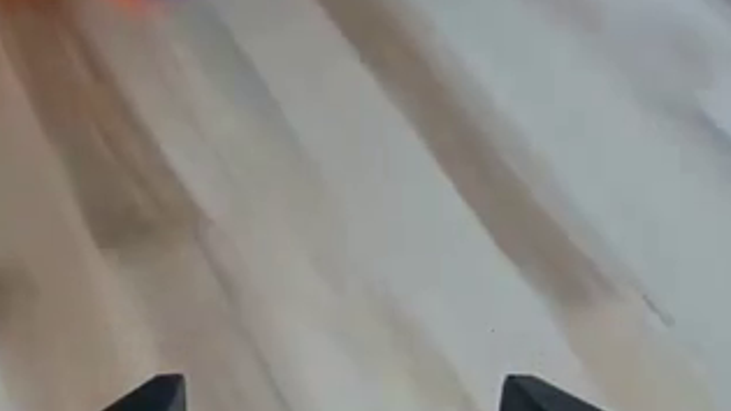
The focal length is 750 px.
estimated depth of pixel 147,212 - 26.6 centimetres
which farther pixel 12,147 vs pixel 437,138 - pixel 437,138
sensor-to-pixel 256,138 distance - 29.8 centimetres
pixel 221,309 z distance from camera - 24.9 centimetres
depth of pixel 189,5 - 33.5 centimetres
